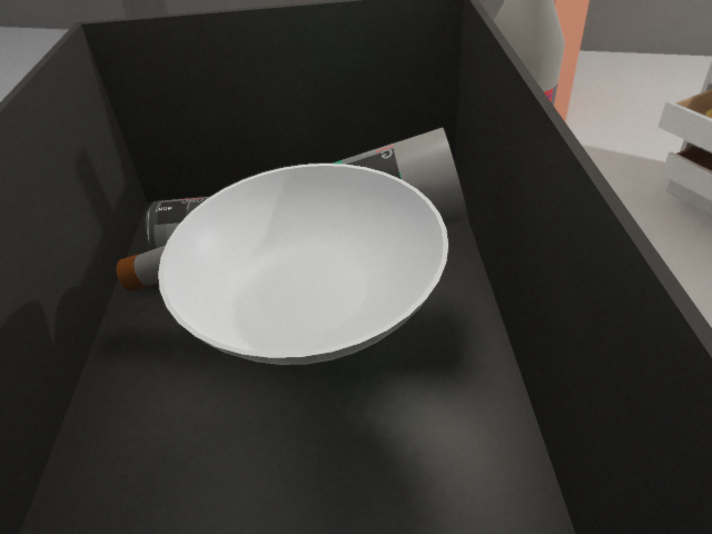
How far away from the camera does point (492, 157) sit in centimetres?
51.3

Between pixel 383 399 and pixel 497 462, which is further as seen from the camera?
pixel 383 399

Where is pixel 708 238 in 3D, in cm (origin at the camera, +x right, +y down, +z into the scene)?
(96.6, -7.8, 155.7)

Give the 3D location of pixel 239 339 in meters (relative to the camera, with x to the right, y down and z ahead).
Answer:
(-0.072, 0.045, 0.351)

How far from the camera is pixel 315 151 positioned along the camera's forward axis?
0.677 m

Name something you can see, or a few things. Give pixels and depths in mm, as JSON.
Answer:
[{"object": "bowl", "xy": [304, 263], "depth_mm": 414}]

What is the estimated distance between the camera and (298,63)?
0.606 m

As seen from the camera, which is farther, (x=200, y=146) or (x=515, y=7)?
(x=200, y=146)

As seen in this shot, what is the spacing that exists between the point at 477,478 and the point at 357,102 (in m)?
0.417

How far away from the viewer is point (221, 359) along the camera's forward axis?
1.678 ft

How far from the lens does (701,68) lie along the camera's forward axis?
2.359 metres

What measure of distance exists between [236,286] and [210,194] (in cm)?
34.2

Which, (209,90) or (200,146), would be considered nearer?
(209,90)

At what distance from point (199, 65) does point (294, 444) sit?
404 millimetres

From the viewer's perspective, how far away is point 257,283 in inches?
15.82

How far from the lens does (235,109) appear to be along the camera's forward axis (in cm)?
63.6

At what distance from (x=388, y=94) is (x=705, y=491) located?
50.7 cm

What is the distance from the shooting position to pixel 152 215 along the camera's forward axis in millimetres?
563
